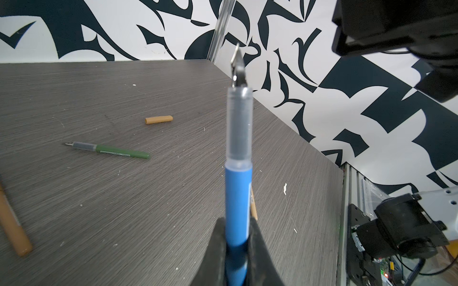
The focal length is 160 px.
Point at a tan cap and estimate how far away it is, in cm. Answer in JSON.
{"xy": [158, 120], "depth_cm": 36.0}
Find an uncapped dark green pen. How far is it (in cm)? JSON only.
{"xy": [111, 150], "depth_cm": 27.2}
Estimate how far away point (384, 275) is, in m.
0.345
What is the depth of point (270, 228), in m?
0.309
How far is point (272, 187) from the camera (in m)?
0.381
